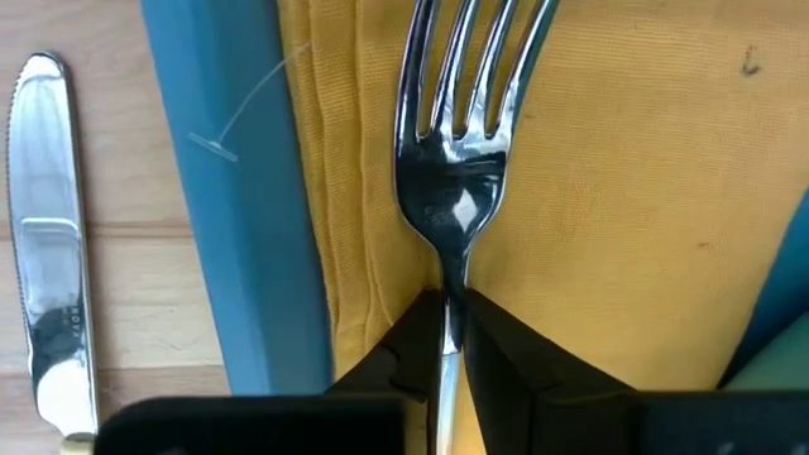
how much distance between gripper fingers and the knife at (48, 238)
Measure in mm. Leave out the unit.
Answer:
100
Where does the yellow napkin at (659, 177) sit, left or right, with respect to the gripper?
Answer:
right
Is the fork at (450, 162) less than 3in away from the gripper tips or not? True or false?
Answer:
True.
